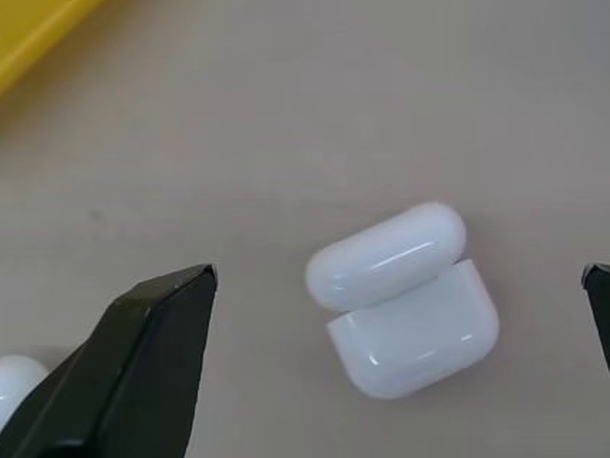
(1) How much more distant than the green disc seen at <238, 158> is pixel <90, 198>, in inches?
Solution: Not in this picture
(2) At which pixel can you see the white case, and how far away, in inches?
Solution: <401, 299>, 6.6 inches
